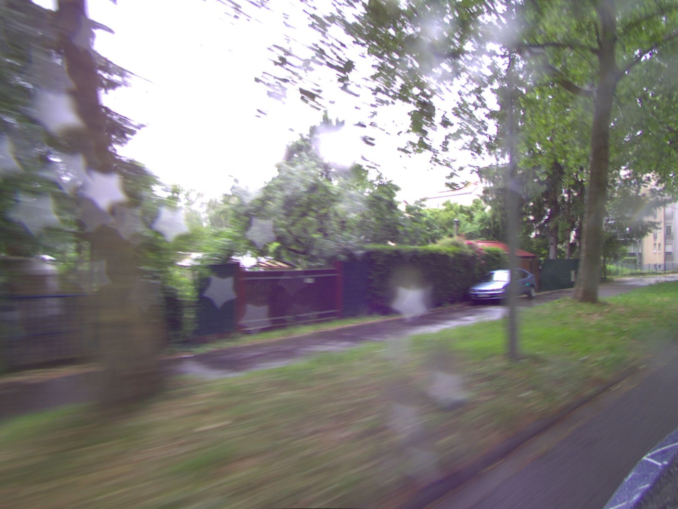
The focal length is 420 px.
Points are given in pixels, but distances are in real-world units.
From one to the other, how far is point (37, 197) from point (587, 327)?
40.1 feet

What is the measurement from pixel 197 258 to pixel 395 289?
7.91m

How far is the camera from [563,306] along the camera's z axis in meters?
11.0

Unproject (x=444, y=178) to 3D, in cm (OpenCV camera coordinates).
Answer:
(356, -246, 1439)

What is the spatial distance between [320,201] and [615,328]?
10617mm

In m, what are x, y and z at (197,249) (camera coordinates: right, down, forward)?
(-3.51, -0.11, 10.26)

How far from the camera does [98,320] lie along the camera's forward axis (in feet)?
29.5

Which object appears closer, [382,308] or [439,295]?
[382,308]

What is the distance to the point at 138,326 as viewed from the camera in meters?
9.52

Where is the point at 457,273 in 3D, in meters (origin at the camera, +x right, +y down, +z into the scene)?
(5.15, 0.78, 18.61)

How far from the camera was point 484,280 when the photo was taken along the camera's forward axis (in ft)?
63.7

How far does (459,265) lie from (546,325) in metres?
11.3

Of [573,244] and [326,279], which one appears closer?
[326,279]

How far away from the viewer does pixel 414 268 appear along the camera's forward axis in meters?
16.5

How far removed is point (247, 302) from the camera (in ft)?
39.0

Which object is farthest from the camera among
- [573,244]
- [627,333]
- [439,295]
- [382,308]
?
[573,244]

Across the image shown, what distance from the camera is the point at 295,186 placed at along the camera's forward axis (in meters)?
15.9

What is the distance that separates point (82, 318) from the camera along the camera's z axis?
8788mm

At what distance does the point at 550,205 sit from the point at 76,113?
29.2m

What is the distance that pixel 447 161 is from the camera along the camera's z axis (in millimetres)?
14583

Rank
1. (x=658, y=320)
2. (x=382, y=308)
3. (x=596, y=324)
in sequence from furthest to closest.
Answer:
(x=382, y=308) → (x=658, y=320) → (x=596, y=324)

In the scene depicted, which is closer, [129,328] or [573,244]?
[129,328]

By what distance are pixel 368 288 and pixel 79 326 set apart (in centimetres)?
918
